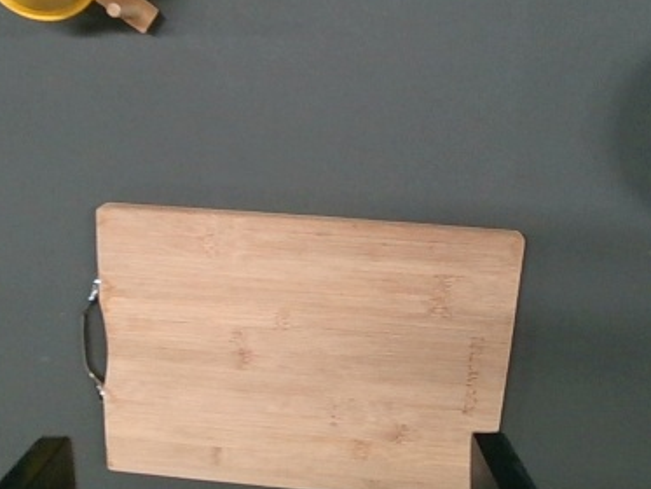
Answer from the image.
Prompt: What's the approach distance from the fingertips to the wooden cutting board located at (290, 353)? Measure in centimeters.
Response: 37.8

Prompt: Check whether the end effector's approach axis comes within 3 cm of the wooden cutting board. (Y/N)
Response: N

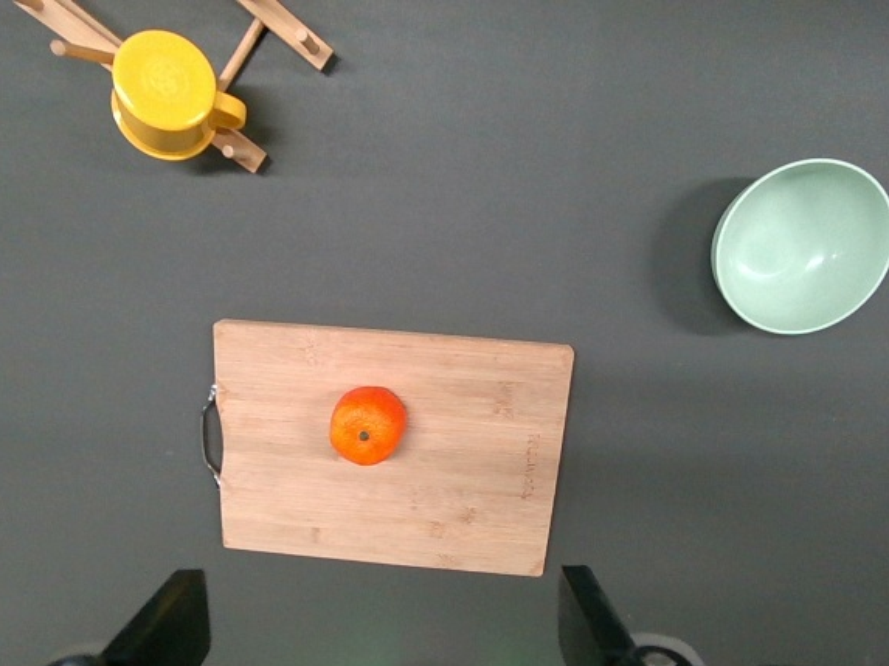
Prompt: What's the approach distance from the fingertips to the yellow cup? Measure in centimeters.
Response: 27.2

